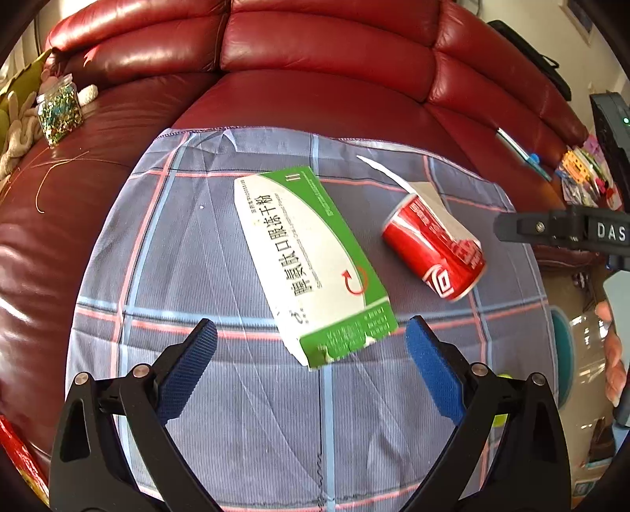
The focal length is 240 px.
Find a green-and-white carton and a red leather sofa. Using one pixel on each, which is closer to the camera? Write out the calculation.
Green-and-white carton: at (310, 260), depth ≈ 17.0 cm
Red leather sofa: at (315, 79), depth ≈ 54.0 cm
Comparison: 17.0 < 54.0
Closer to the camera: green-and-white carton
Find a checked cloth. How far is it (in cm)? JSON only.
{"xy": [196, 276], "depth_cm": 18.2}
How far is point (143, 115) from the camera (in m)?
0.352
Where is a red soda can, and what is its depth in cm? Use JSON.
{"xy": [433, 252], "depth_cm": 18.0}
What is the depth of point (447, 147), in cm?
49.2
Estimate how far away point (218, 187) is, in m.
0.230
